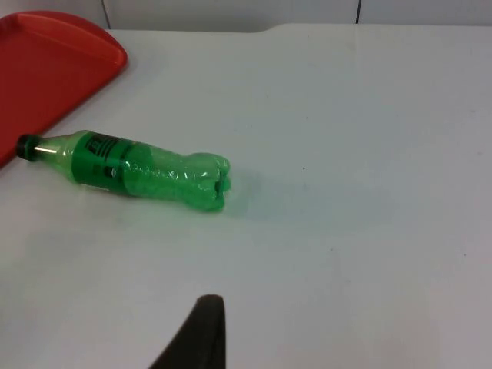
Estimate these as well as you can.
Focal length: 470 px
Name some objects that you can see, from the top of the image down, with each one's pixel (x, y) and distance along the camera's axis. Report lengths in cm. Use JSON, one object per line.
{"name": "red plastic tray", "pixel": [51, 62], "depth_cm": 67.8}
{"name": "green plastic bottle", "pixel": [199, 181], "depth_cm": 45.9}

